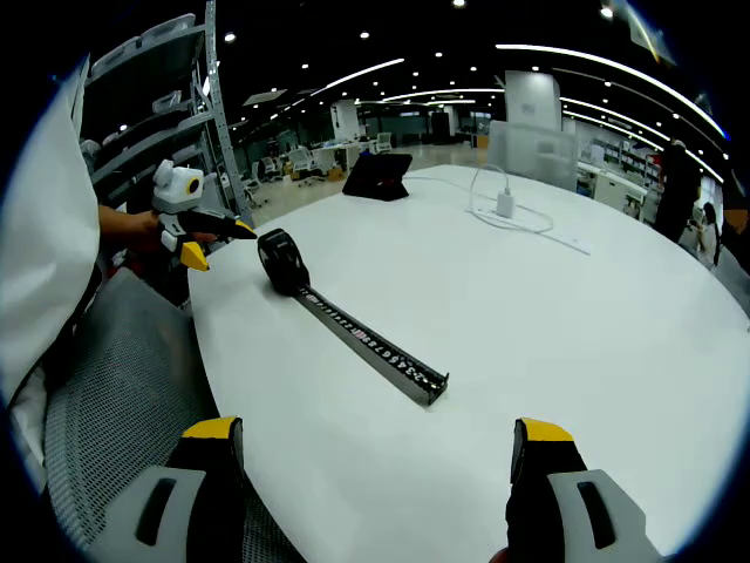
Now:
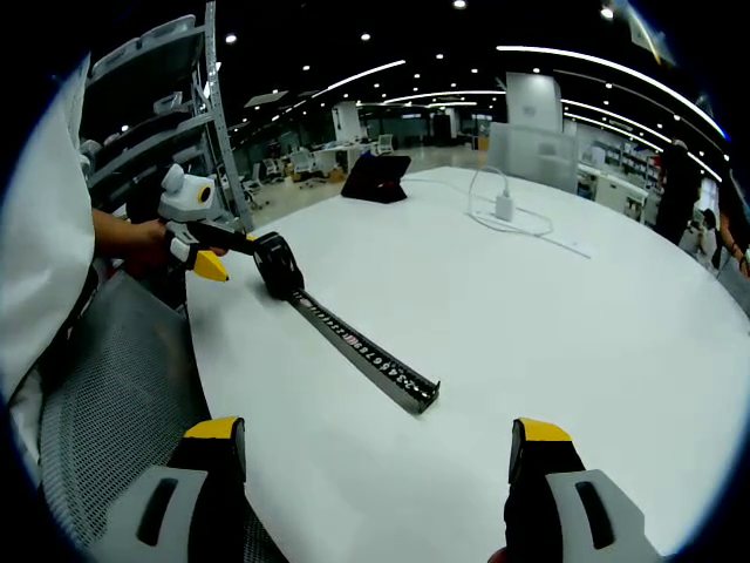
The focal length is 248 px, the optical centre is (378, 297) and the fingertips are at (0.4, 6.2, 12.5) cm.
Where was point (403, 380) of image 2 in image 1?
[412, 372]
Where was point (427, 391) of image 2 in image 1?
[436, 382]
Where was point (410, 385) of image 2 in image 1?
[419, 377]
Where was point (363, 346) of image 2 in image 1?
[372, 340]
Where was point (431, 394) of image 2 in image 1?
[440, 386]
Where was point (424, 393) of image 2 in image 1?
[434, 385]
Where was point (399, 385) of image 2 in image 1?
[408, 377]
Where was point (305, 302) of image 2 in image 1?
[311, 297]
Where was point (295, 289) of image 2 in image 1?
[301, 285]
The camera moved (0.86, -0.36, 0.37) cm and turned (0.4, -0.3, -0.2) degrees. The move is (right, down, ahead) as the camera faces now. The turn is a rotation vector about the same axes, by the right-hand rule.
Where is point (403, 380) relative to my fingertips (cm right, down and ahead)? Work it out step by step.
Same point in image 1: (412, 372)
Lens distortion: small
Without the rotation = (412, 372) rotated by (-0.4, 0.3, 0.2) degrees = (413, 374)
Disparity in x = 413 − 403 = 10 px
Pixels from centre = 413 − 378 = 35 px
Depth = (focal length × move right − pixels from centre × move ahead) ÷ disparity = (248 × 0.86 − 35 × 0.37) ÷ 10 = (213.28 − 12.95) ÷ 10 = 200.33 ÷ 10 = 20.0 cm
Right of the camera ≈ 2.1 cm
Down from the camera ≈ 7.0 cm
Offset = (right, down, depth) − fingertips = (2.1, 7.0, 20.0) − (0.4, 6.2, 12.5) = (1.7, 0.8, 7.5) cm
Between the fingers? no
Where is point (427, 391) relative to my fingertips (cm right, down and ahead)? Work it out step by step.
Same point in image 1: (436, 382)
Lens distortion: small
Without the rotation = (436, 382) rotated by (-0.4, 0.3, 0.2) degrees = (437, 384)
Disparity in x = 437 − 427 = 10 px
Pixels from centre = 437 − 378 = 59 px
Depth = (focal length × move right − pixels from centre × move ahead) ÷ disparity = (248 × 0.86 − 59 × 0.37) ÷ 10 = (213.28 − 21.83) ÷ 10 = 191.45 ÷ 10 = 19.1 cm
Right of the camera ≈ 4.0 cm
Down from the camera ≈ 7.7 cm
Offset = (right, down, depth) − fingertips = (4.0, 7.7, 19.1) − (0.4, 6.2, 12.5) = (3.6, 1.5, 6.6) cm
Between the fingers? no
